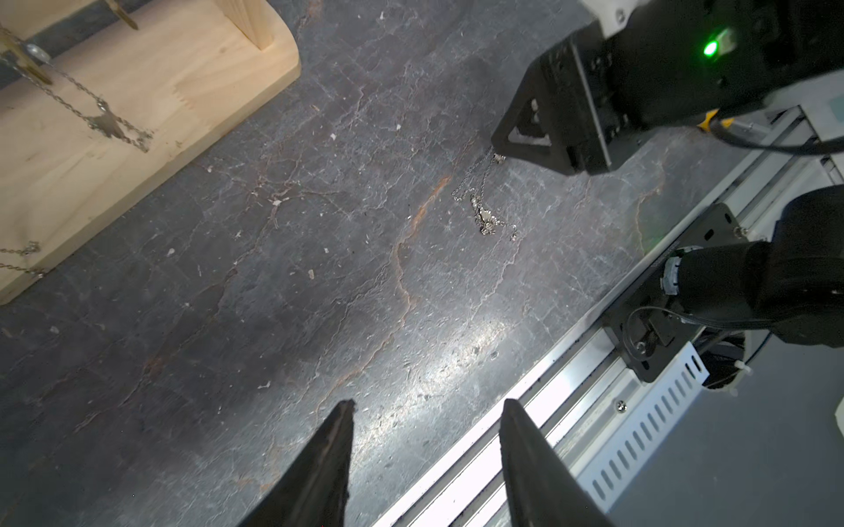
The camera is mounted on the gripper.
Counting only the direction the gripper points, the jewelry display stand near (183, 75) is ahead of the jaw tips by 16.6 cm.
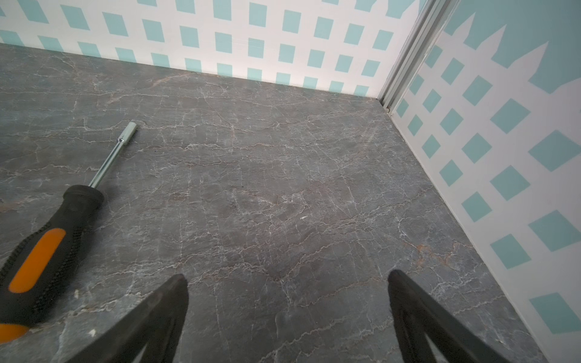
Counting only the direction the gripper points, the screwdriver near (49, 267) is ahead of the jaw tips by 2.8 cm.
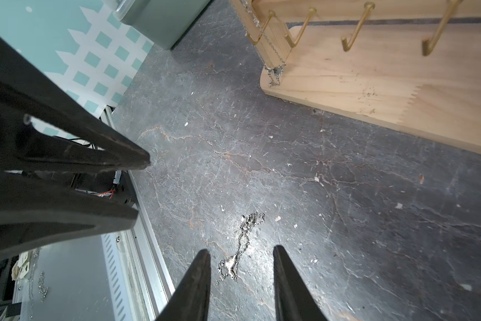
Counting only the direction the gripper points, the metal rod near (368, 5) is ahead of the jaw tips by 8.9 cm.
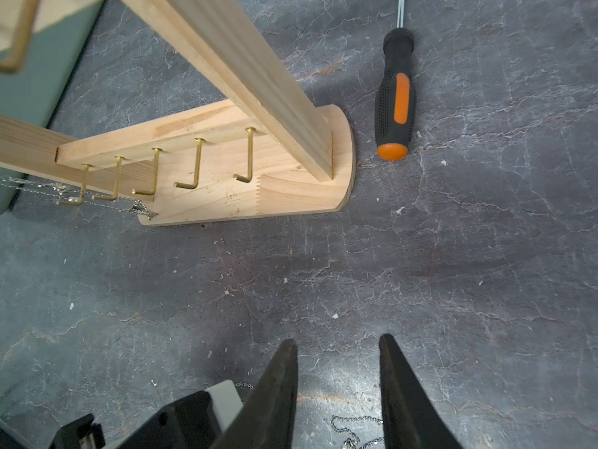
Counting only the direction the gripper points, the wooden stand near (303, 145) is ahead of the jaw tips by 9.9 cm.
